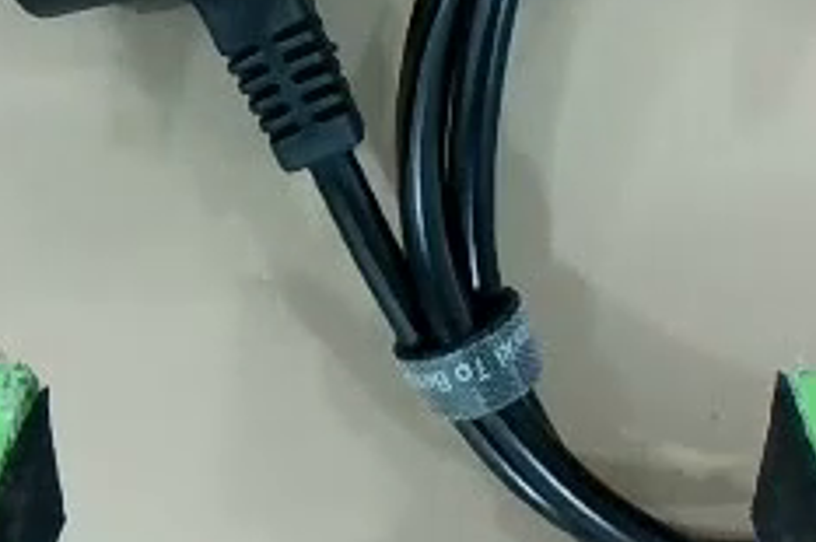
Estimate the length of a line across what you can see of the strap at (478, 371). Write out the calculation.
Physical size ~ 1.7 cm
Endpoints: (422, 394), (536, 349)
Apparent size = sqrt((536 - 422)**2 + (394 - 349)**2) = 123 px
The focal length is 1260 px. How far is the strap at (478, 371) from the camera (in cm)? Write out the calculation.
Depth = focal length * physical size / apparent size = 1260 * 1.7 / 123 = 17.4 cm
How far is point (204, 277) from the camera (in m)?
0.189
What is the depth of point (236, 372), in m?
0.192
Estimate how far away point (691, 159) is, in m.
0.189
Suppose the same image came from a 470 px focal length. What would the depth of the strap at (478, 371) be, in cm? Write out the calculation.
Depth = focal length * physical size / apparent size = 470 * 1.7 / 123 = 6.5 cm
